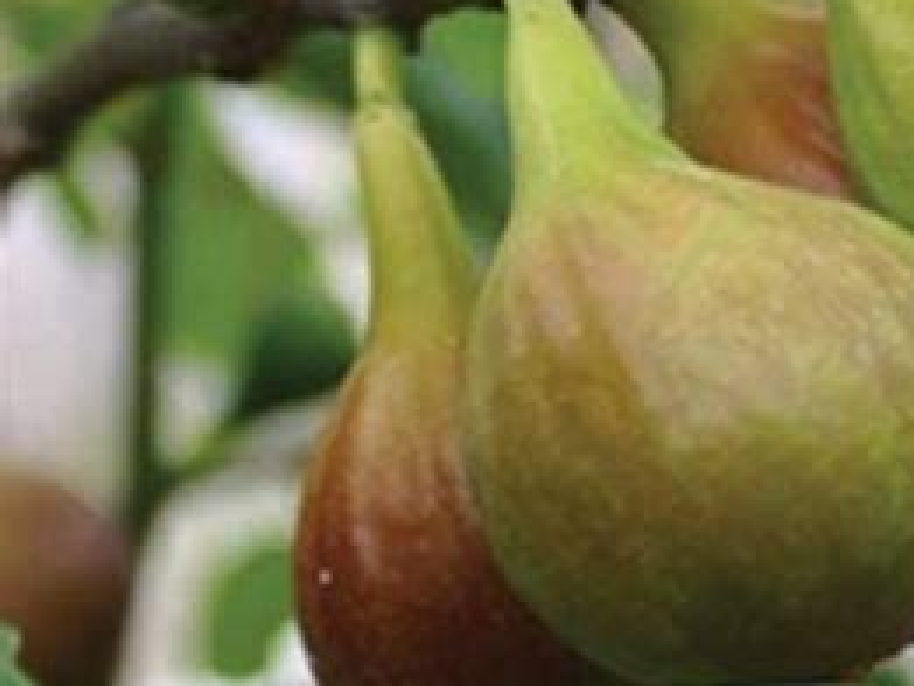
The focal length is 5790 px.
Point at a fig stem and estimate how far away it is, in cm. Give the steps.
Location: (404, 211)
Endpoints: (369, 29), (428, 344)
Size in pixels = √((428 − 369)² + (344 − 29)²) = 320 px
Actual size ≈ 3.2 cm
Distance = focal length × actual size ÷ size in pixels = 5790 × 3.2 ÷ 320 = 57.9 cm
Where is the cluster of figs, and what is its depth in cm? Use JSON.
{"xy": [789, 166], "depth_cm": 56.2}
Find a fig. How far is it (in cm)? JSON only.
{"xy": [421, 530], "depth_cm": 54.9}
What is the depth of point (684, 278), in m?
0.519
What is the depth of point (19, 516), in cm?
72.8
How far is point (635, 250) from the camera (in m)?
0.524
